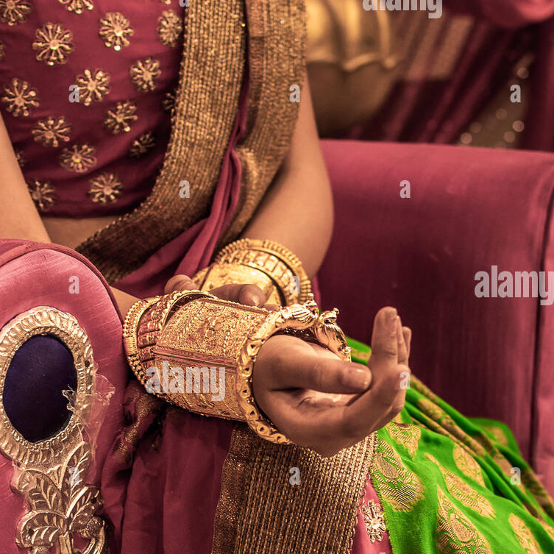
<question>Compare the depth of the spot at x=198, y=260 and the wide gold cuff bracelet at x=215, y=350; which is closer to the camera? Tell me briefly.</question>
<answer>Closer: the wide gold cuff bracelet at x=215, y=350</answer>
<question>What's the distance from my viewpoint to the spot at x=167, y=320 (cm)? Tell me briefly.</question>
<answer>91.8 centimetres, roughly.</answer>
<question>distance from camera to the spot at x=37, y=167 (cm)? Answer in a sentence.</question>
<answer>The spot at x=37, y=167 sits about 106.3 centimetres away.</answer>
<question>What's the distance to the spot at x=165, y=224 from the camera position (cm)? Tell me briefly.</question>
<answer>Roughly 108.4 centimetres.</answer>
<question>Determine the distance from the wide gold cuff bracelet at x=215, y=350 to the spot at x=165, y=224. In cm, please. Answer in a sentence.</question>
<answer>It's about 23.1 centimetres.</answer>
